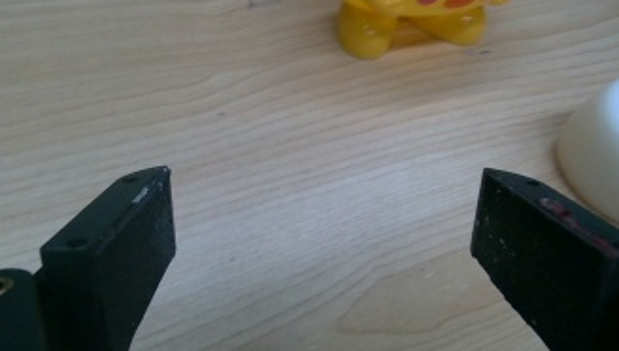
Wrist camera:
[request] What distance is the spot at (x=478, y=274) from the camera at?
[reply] 16.1 cm
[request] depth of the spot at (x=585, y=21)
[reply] 27.0 cm
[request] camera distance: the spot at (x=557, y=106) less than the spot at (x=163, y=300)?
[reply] Nope
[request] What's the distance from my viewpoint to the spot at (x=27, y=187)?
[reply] 15.4 cm
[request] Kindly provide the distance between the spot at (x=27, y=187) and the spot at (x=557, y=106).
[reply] 25.3 cm
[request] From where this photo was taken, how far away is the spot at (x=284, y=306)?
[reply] 14.3 cm
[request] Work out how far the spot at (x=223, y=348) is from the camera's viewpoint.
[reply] 13.3 cm
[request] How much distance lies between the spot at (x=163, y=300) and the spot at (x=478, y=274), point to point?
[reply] 11.7 cm
